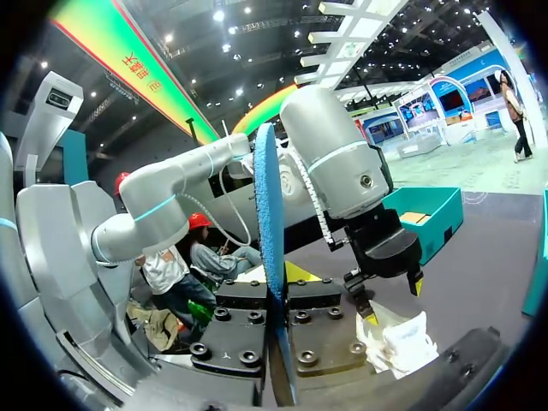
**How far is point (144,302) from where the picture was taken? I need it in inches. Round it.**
60 inches

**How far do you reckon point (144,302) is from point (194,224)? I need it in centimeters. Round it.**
137 centimeters

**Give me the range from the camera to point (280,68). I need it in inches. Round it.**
220 inches

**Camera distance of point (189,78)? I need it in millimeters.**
4519 millimeters

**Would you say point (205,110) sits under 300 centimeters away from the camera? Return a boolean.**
false

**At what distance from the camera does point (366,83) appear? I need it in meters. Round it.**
6.22 meters

